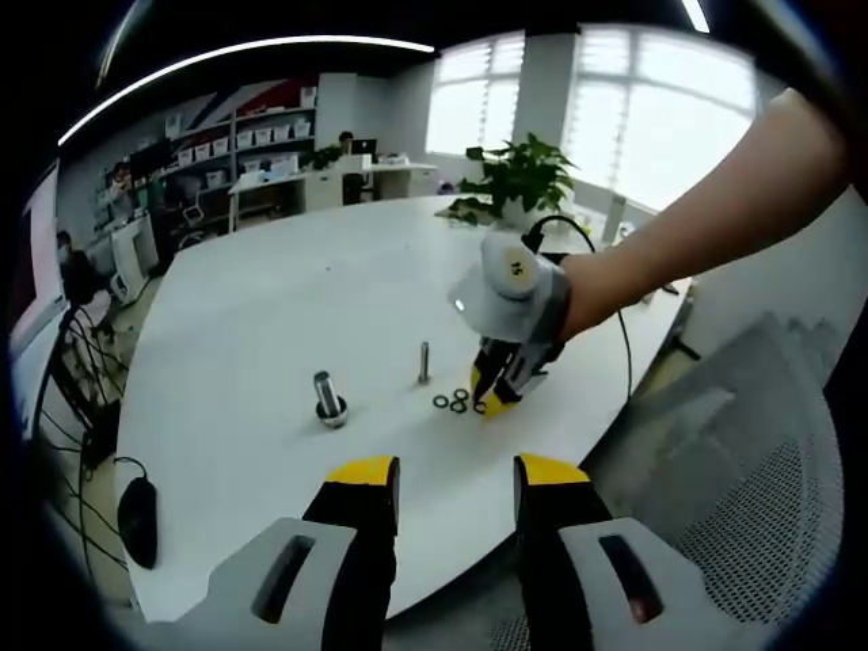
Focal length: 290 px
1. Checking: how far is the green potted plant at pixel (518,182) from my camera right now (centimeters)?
79.0 centimeters
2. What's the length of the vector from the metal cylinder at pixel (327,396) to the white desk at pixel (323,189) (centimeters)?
282.5 centimeters
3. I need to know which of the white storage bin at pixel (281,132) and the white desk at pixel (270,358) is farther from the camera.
the white storage bin
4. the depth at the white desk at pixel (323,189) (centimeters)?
237.8 centimeters
